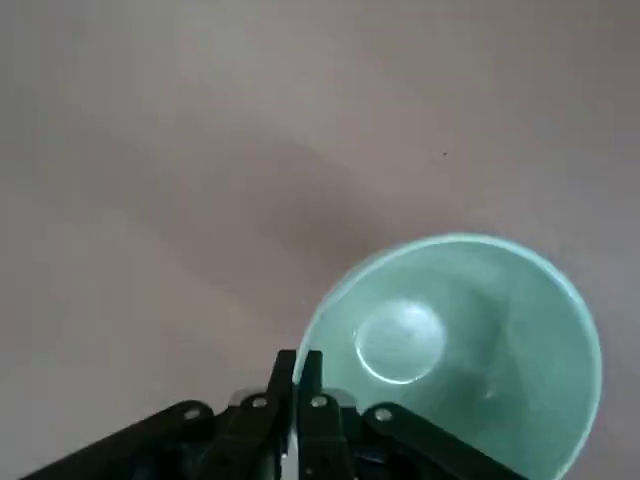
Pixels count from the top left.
farthest of the point at (358, 309) and the point at (218, 262) = The point at (218, 262).
distance camera to the point at (321, 89) = 0.25 meters.
depth reading for the point at (159, 178) = 0.26 meters.
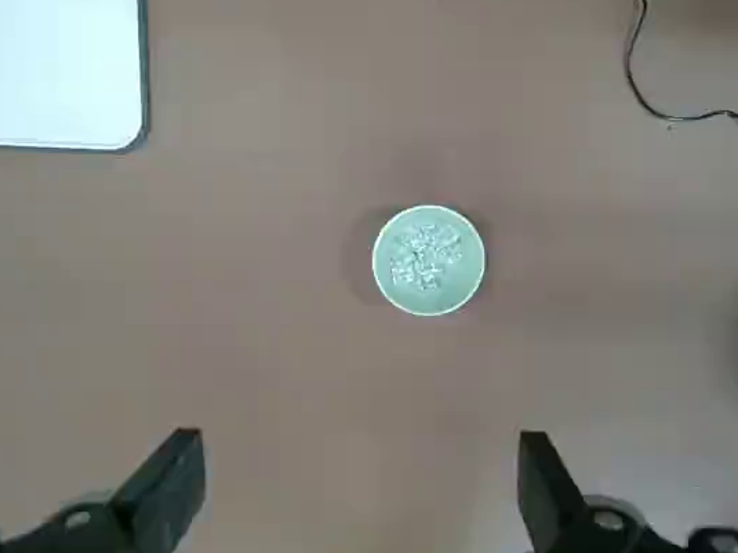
distance camera to the point at (465, 335) = 0.64 meters.
depth reading for the point at (711, 395) = 0.64 meters.
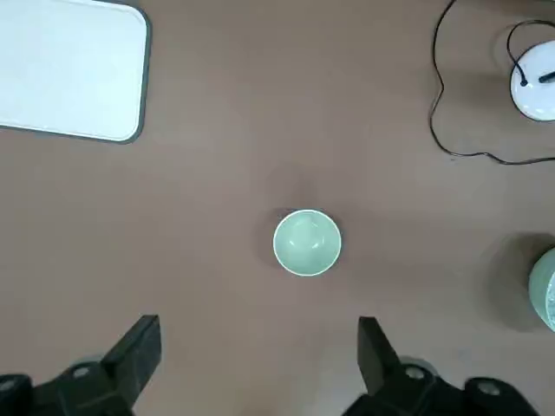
distance camera to the point at (179, 209) = 0.64 meters.
depth reading for the point at (406, 399) = 0.08 meters.
